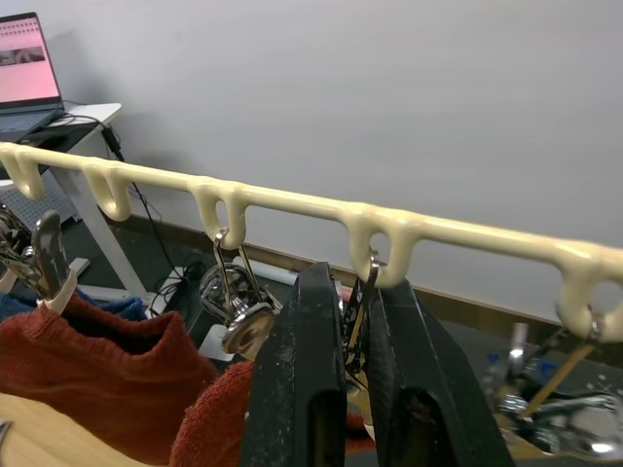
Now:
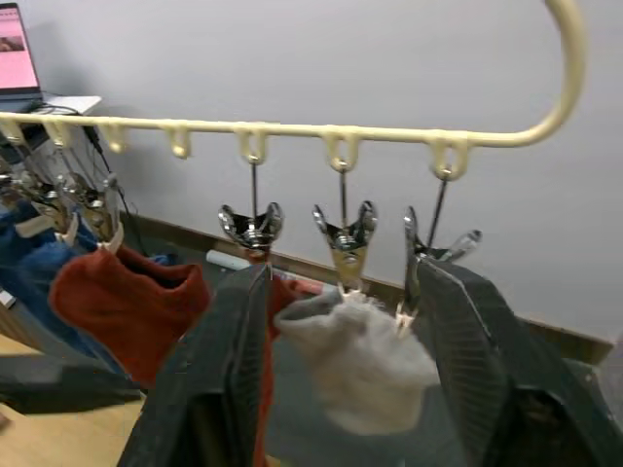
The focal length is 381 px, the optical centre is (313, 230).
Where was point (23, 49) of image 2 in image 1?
[44, 59]
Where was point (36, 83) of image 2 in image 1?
[57, 92]
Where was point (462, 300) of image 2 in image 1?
on the gripper
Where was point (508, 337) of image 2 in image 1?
on the gripper
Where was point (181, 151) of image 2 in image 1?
moved
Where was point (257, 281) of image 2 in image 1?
on the gripper
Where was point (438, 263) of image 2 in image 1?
on the gripper
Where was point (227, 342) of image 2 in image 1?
on the gripper
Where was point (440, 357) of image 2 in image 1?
on the gripper
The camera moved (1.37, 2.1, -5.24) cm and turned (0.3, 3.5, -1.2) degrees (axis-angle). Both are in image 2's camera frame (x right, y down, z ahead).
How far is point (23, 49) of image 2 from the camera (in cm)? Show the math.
Same point in image 1: (44, 59)
Lens distortion: small
With the camera's turn undone = (44, 59) rotated by (-0.3, -3.5, 1.2) degrees = (12, 47)
Disparity in x = 12 - 23 = -11 px
Pixels from centre = 12 - 313 = -301 px
Depth = (focal length * move right - pixels from centre * move ahead) / disparity = (381 * 1.37 - (-301) * (-5.24)) / (-11) = (521.97 - 1577.24) / (-11) = -1055.27 / (-11) = 95.9 cm
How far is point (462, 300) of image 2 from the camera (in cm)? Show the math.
Same point in image 1: it moves with the camera, so can't triangulate
Estimated depth ~ 7.5 cm
